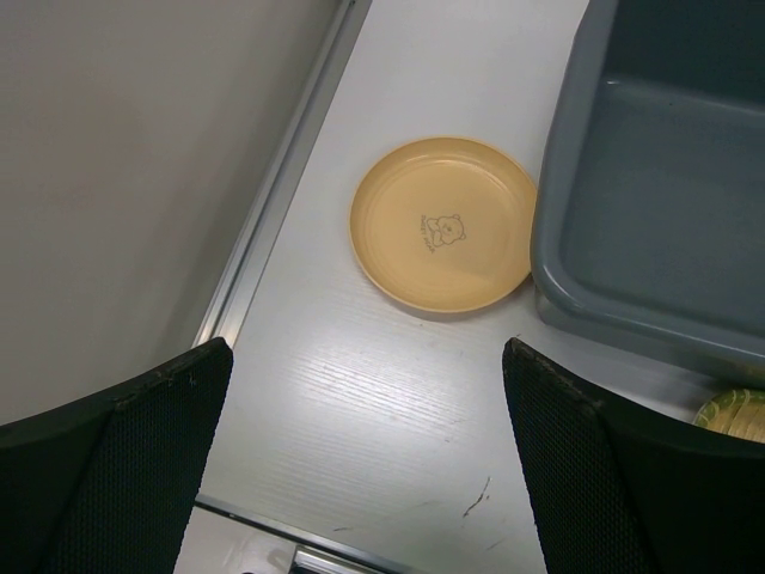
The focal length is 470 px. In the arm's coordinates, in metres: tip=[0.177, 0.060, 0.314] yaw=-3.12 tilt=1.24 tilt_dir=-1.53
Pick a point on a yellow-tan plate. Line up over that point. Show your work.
Yellow-tan plate: pixel (442, 209)
Where the gripper would land: (394, 423)
Error right in the picture ≈ 0.053 m
Error up in the picture ≈ 0.220 m
Picture right, in the arm's axes = (cos(yaw), sin(yaw)) = (cos(-3.12), sin(-3.12)) = (-1.000, -0.022)
Picture up, in the arm's axes = (-sin(yaw), cos(yaw)) = (0.022, -1.000)
Move = error right · picture right + error up · picture up = 0.053 · (-1.000, -0.022) + 0.220 · (0.022, -1.000) = (-0.048, -0.221) m
Goal = tip + move = (0.177, 0.060) + (-0.048, -0.221) = (0.129, -0.161) m
Length of the move = √((-0.048)² + (-0.221)²) = 0.226 m
Lined up before moving (within 0.02 m)? 0.226 ≥ 0.02, so no
